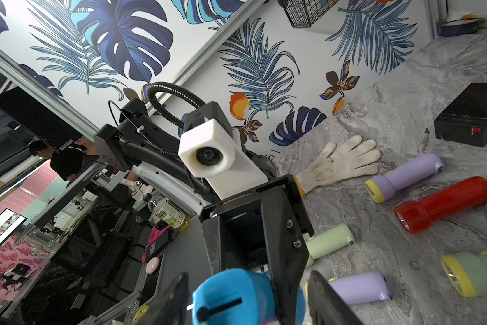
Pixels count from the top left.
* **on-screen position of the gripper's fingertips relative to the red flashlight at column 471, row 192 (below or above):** below
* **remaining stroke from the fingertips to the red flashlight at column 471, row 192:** 19 centimetres
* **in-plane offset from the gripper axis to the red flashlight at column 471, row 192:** right 33 centimetres and down 7 centimetres
